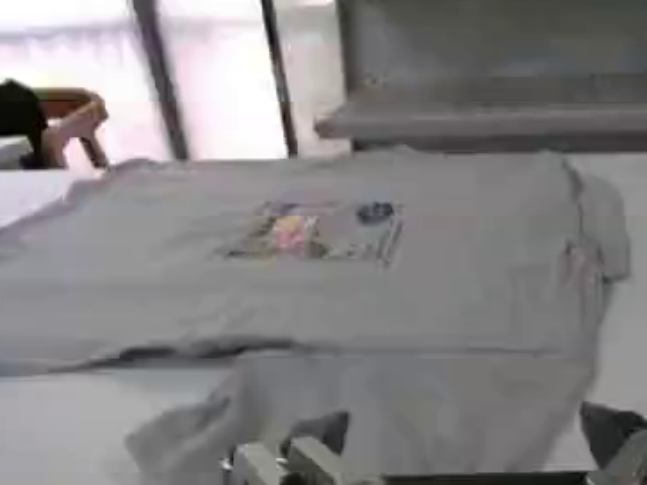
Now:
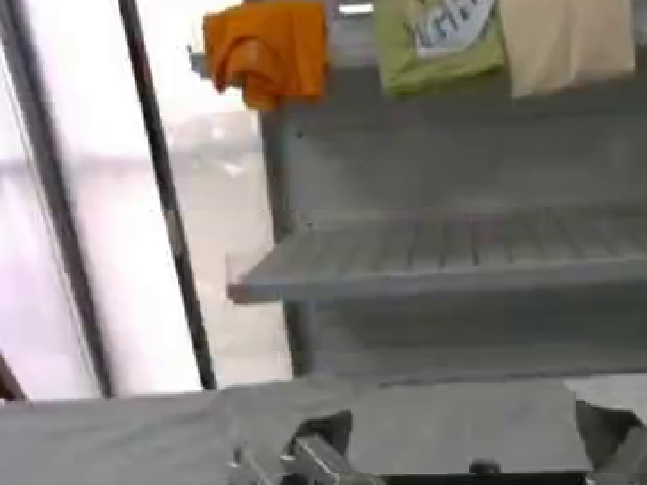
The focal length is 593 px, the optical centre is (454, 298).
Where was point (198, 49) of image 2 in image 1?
out of view
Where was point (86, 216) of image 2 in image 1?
[181, 73]
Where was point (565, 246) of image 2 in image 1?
[592, 102]
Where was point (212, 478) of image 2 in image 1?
[349, 187]
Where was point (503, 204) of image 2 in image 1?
[545, 69]
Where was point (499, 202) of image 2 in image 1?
[542, 67]
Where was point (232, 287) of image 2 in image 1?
[319, 125]
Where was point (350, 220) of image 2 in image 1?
[411, 79]
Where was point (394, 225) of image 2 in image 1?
[449, 84]
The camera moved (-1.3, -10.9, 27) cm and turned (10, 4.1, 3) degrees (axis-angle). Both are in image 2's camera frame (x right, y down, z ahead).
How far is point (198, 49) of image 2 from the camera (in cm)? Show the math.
Match in image 1: out of view, so can't triangulate
Estimated depth ≈ 91.7 cm
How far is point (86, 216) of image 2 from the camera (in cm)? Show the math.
Match in image 1: (181, 73)
Lens distortion: small
With the camera's turn undone = (181, 73) rotated by (-10, -4.1, -3) degrees = (134, 194)
Parallax in x = 134 − 86 = 48 px
Pixels from centre = 134 − 454 = -320 px
Depth = (focal length × move right − pixels from centre × move ahead) ÷ parallax = (593 × (-1.3) − (-320) × 27) ÷ 48 = (-770.9 − (-8640)) ÷ 48 = 7869.1 ÷ 48 = 163.9 cm
